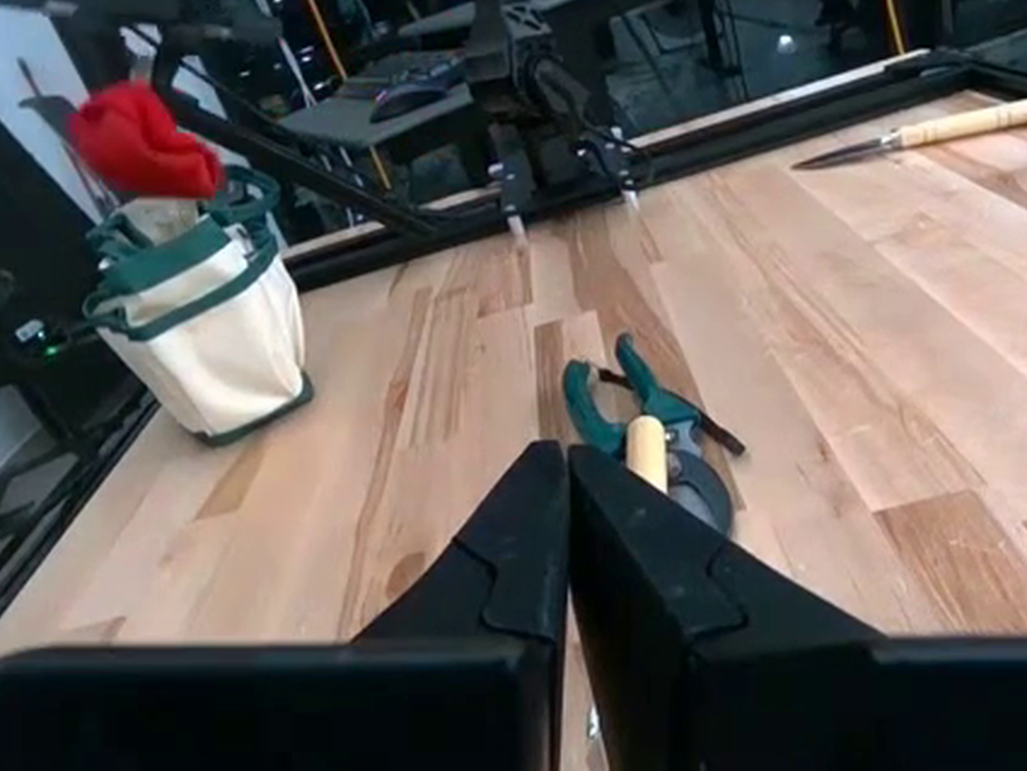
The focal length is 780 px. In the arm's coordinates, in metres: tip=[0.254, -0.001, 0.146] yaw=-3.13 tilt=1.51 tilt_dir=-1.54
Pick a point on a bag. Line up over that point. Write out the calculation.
Bag: at (206, 325)
Where the gripper would land: below the picture
Error right in the picture ≈ -0.233 m
Error up in the picture ≈ 0.362 m
Picture right, in the arm's axes = (cos(yaw), sin(yaw)) = (cos(-3.13), sin(-3.13)) = (-1.000, -0.012)
Picture up, in the arm's axes = (-sin(yaw), cos(yaw)) = (0.012, -1.000)
Move = error right × picture right + error up × picture up = -0.233 × (-1.000, -0.012) + 0.362 × (0.012, -1.000) = (0.237, -0.359) m
New position = tip + move = (0.254, -0.001) + (0.237, -0.359) = (0.491, -0.360) m
Distance to move = √(0.237² + (-0.359)²) = 0.430 m
Lined up before moving (within 0.02 m)? 0.430 ≥ 0.02, so no
